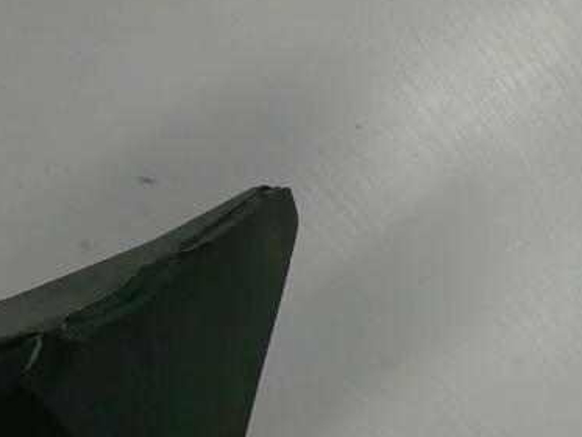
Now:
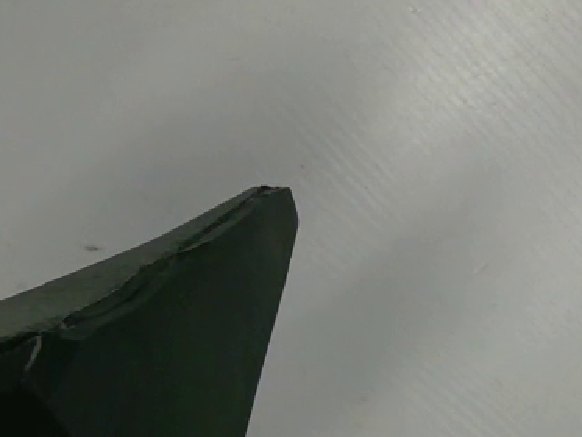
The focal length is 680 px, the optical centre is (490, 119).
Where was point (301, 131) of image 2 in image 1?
[360, 93]
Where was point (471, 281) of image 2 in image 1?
[505, 260]
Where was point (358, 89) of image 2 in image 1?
[418, 59]
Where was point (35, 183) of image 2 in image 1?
[98, 111]
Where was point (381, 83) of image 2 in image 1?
[441, 56]
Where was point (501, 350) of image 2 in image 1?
[526, 332]
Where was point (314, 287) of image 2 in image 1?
[353, 247]
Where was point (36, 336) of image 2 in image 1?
on the gripper
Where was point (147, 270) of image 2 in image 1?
on the gripper
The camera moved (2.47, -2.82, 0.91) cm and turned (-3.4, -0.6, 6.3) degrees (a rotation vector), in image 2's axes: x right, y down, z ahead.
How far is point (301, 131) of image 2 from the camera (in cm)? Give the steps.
Match in image 1: (360, 93)
Lens distortion: small
With the camera's turn undone = (360, 93) rotated by (3.4, 0.6, -6.3) degrees = (363, 67)
Shift in y = 67 - 131 = -64 px
Pixels from centre = 67 - 119 = -52 px
Depth = (focal length × move down - pixels from centre × move ahead) / shift = (680 × (-2.82) - (-52) × 0.91) / (-64) = (-1917.6 - (-47.32)) / (-64) = -1870.28 / (-64) = 29.2 cm
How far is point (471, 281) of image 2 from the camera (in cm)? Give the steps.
Match in image 1: (505, 260)
Lens distortion: small
With the camera's turn undone = (505, 260) rotated by (3.4, 0.6, -6.3) degrees = (525, 216)
Shift in y = 216 - 281 = -65 px
Pixels from centre = 216 - 119 = 97 px
Depth = (focal length × move down - pixels from centre × move ahead) / shift = (680 × (-2.82) - 97 × 0.91) / (-65) = (-1917.6 - 88.27) / (-65) = -2005.87 / (-65) = 30.9 cm
